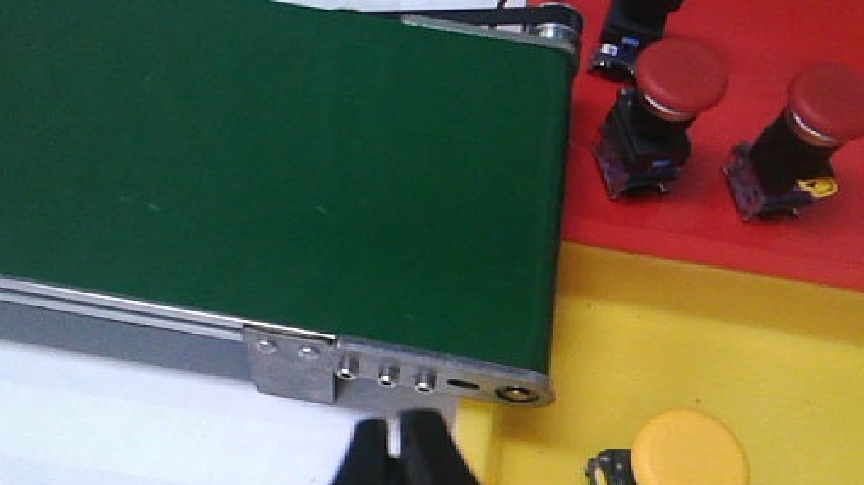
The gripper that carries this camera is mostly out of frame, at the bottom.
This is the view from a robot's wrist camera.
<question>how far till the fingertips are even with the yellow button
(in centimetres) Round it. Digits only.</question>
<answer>14</answer>
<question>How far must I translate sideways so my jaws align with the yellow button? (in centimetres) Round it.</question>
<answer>9 to the right</answer>
